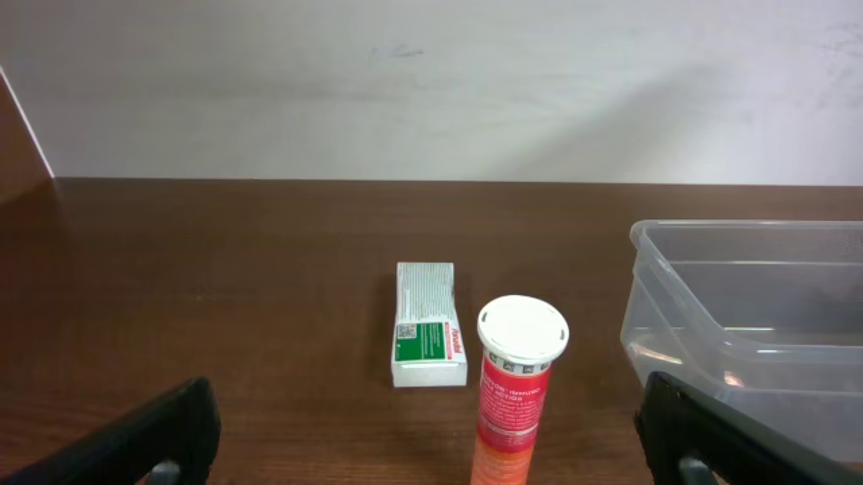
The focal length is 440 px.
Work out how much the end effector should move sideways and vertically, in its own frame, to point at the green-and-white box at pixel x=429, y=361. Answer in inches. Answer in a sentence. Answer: Move the gripper 0.1 inches left and 5.1 inches down.
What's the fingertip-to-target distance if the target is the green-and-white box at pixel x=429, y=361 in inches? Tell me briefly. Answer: roughly 8.0 inches
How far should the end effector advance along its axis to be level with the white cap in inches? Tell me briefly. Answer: Still 2.4 inches.
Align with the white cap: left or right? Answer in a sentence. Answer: Pretty sure it's right.
